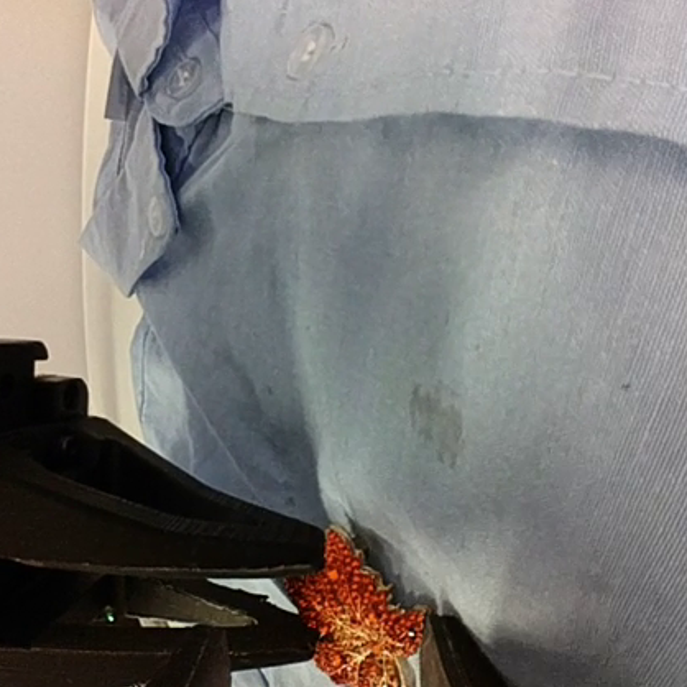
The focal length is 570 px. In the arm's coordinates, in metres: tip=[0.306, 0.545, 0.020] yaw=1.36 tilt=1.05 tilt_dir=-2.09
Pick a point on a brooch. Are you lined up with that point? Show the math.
Brooch: pixel (354, 620)
Spot straight below the gripper: (367, 633)
Error right in the picture ≈ -0.004 m
Error up in the picture ≈ 0.001 m
Picture right, in the arm's axes = (cos(yaw), sin(yaw)) = (cos(1.36), sin(1.36)) = (0.209, 0.978)
Picture up, in the arm's axes = (-sin(yaw), cos(yaw)) = (-0.978, 0.209)
Move = error right × picture right + error up × picture up = -0.004 × (0.209, 0.978) + 0.001 × (-0.978, 0.209) = (-0.002, -0.004) m
Goal = tip + move = (0.306, 0.545) + (-0.002, -0.004) = (0.304, 0.541) m
Length of the move = √((-0.002)² + (-0.004)²) = 0.004 m
Lined up (within 0.02 m)? 0.004 < 0.02, so yes
